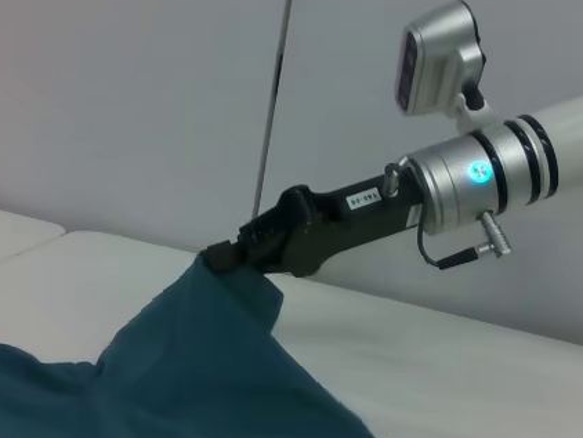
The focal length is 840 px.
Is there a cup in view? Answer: No
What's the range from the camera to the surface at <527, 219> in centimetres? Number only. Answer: 76.1
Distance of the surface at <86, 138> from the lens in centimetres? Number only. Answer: 83.2
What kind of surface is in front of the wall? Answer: It is a smooth, plain white surface, like a tabletop.
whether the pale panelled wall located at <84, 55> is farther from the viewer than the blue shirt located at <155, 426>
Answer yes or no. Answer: Yes.
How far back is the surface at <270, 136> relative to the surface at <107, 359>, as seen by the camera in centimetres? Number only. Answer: 26.0
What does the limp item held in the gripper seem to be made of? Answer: Fabric
